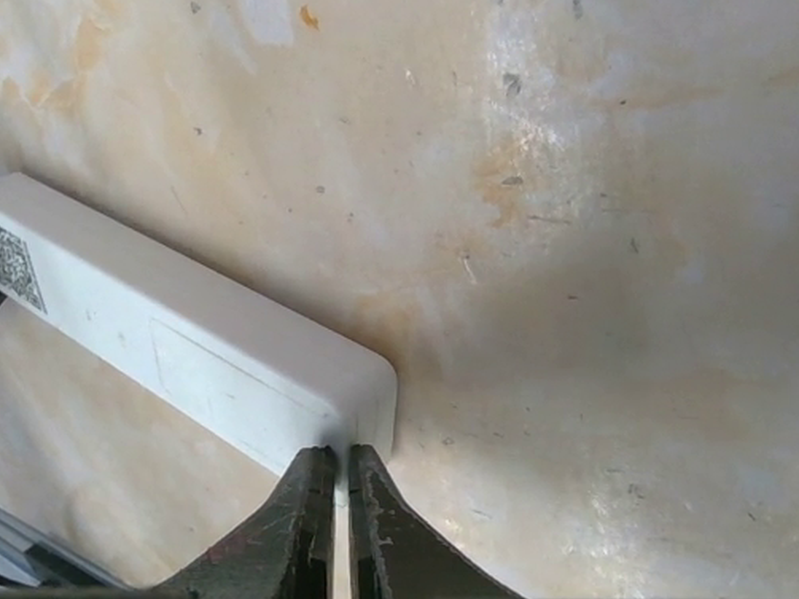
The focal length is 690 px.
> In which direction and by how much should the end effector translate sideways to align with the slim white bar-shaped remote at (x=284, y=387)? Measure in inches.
That's 0.4 in left.
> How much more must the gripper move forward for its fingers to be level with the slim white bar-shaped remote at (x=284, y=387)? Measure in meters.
0.008 m.
